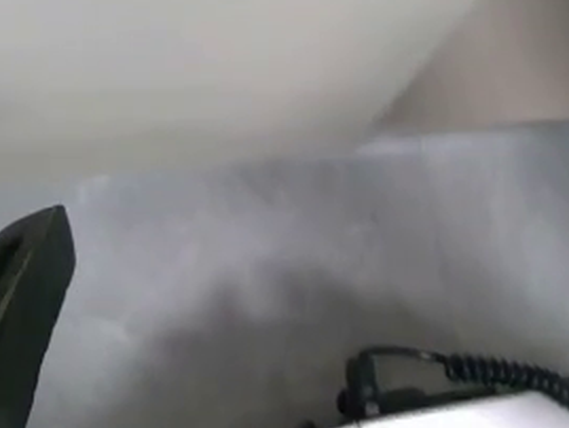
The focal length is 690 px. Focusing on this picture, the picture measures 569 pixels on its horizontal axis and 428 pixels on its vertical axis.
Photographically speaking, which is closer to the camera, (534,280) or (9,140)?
(9,140)

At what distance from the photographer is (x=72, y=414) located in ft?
2.29

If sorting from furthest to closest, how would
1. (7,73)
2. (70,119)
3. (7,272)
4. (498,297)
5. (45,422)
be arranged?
(498,297) → (45,422) → (70,119) → (7,73) → (7,272)

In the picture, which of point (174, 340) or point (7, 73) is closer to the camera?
point (7, 73)

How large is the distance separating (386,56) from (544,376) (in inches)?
10.85

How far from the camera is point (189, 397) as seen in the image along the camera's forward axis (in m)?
0.72

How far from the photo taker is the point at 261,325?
75.5 cm

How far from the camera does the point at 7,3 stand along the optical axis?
356mm

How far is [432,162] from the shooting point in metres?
0.83

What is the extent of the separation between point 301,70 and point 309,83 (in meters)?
0.03

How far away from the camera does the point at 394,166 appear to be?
824mm

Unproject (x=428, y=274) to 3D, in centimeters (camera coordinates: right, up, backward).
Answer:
(16.7, -7.1, -80.5)

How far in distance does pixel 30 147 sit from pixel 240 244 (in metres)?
0.28

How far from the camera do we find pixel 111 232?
745 millimetres

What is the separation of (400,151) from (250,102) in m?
0.33

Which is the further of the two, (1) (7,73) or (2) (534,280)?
(2) (534,280)

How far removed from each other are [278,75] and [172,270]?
1.020ft

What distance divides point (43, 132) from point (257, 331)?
1.083ft

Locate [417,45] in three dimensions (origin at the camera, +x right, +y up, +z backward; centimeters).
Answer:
(9.5, 12.0, -50.4)

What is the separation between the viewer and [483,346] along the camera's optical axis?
2.619 feet

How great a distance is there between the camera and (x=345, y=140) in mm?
675

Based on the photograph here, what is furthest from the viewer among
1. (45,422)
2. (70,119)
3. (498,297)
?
(498,297)

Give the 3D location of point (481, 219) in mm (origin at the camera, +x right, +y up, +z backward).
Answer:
(235, -7, -833)
